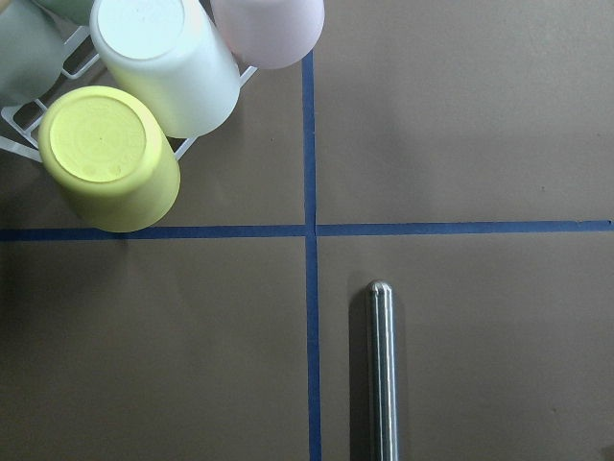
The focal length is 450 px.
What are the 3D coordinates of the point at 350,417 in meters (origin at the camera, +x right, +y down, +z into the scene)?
(0.036, 0.154, 0.372)

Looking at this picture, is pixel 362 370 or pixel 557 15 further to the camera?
pixel 557 15

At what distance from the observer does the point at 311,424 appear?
1.214 ft

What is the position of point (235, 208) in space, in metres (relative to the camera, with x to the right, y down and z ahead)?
(-0.061, -0.020, 0.376)

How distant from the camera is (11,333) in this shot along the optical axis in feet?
1.184

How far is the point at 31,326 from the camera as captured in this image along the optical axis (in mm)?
362

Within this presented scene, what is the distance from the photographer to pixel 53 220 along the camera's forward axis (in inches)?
14.46

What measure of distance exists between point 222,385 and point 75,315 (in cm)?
13.3

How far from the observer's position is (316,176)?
0.381 metres

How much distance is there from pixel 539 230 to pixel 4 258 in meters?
0.452

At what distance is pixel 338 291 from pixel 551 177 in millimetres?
213

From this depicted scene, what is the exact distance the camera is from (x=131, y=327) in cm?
36.7

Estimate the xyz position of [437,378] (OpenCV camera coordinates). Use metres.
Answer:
(0.110, 0.123, 0.378)

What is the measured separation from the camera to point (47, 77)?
1.000ft

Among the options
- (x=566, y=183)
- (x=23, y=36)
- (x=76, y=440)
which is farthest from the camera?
(x=566, y=183)

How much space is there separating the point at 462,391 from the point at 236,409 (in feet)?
0.626

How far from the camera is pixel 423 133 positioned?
0.388 m

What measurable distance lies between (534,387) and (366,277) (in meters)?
0.173

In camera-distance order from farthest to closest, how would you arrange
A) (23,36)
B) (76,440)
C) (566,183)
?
(566,183) → (76,440) → (23,36)

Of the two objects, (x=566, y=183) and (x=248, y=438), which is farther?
(x=566, y=183)

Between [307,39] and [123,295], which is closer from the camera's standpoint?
[307,39]

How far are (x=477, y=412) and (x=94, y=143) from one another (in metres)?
0.354

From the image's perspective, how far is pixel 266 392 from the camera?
37.0 cm
